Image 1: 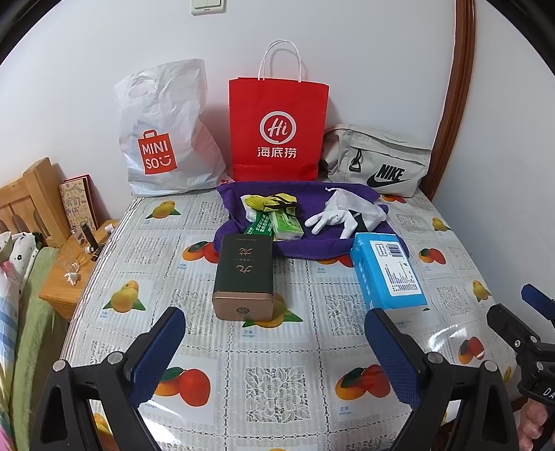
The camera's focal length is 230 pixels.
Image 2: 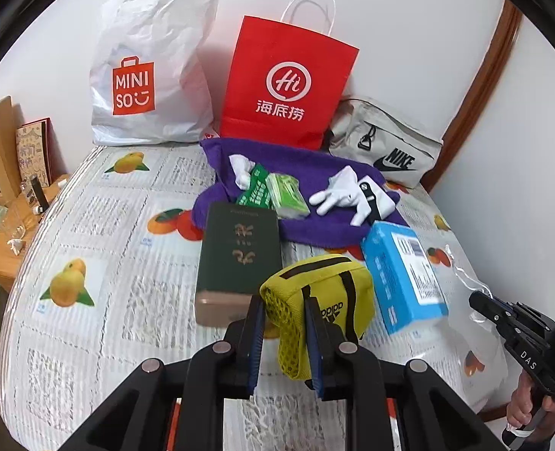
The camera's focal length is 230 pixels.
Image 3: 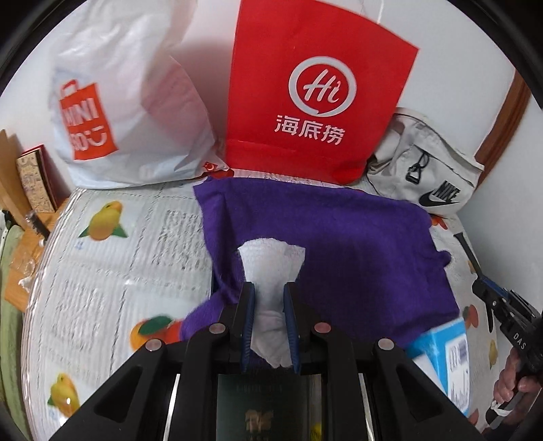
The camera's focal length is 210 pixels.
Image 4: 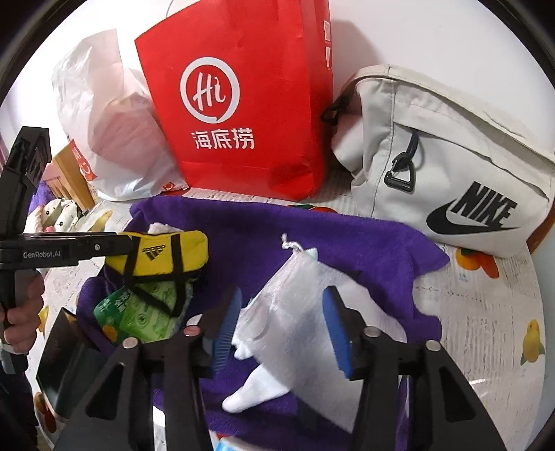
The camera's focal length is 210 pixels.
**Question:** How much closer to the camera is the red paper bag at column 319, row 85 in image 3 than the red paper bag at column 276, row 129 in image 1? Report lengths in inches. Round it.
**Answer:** 12 inches

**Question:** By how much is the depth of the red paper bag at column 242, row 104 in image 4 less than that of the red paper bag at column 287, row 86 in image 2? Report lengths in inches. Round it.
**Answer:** 8 inches

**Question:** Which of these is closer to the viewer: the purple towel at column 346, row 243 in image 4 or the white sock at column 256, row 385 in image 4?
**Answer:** The white sock

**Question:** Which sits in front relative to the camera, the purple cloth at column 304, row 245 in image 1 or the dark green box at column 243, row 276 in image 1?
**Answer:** The dark green box

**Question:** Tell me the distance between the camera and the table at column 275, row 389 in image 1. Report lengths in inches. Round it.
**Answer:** About 9 inches

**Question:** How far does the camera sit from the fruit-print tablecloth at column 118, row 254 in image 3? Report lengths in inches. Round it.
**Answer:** About 8 inches

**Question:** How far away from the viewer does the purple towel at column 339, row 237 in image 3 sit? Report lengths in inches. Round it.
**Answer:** About 11 inches

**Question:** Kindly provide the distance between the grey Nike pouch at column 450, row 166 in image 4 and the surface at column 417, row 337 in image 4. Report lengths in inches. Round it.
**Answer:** About 6 inches

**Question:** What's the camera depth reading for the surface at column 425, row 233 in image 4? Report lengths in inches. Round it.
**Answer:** About 8 inches

